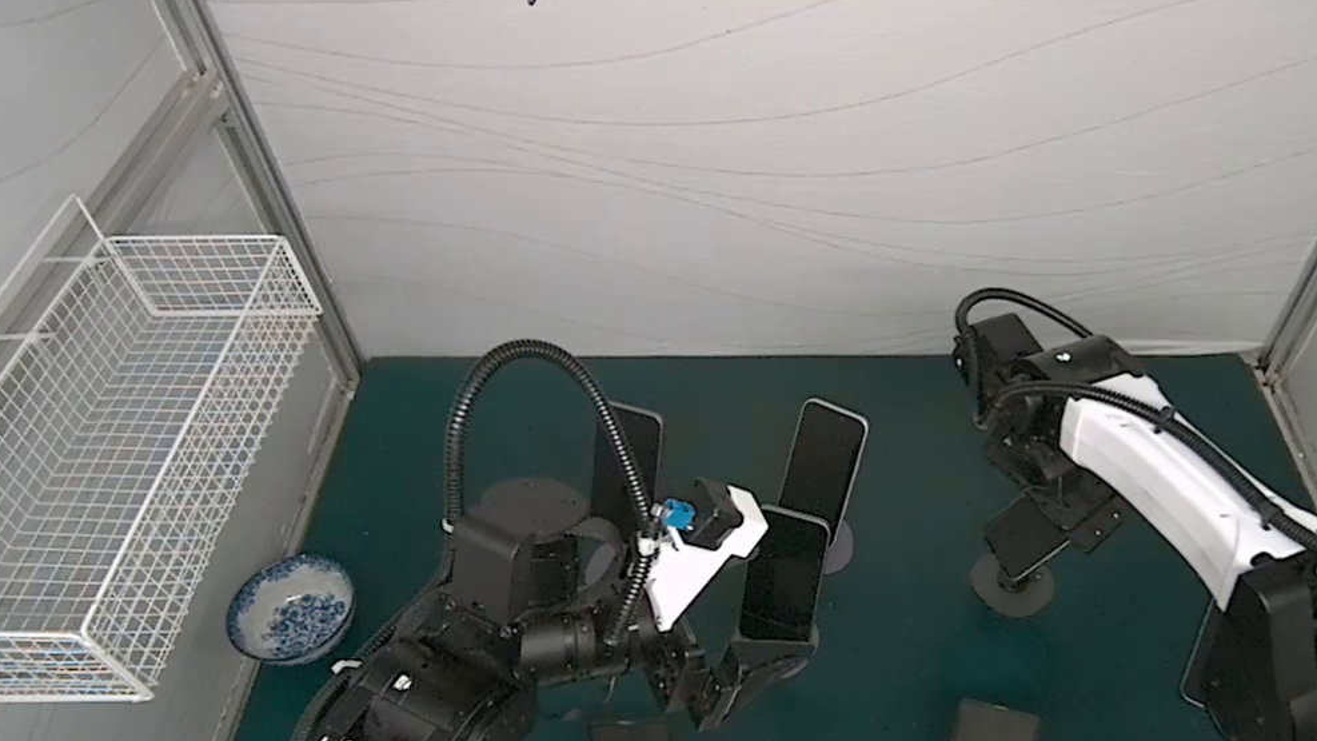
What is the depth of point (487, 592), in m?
0.516
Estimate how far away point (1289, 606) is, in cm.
52.7
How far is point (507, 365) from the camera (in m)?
0.505
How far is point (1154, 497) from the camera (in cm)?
61.7
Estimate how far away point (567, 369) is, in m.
0.539
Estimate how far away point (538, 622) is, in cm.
56.3
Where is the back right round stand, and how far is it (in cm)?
(1024, 596), 103.1 cm
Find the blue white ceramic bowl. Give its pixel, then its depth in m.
(311, 600), 0.998 m
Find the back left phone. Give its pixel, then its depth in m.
(623, 462), 0.552 m
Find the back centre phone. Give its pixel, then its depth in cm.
(829, 445), 97.2 cm
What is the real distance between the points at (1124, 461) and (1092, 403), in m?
0.048
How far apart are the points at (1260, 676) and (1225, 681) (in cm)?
3.3
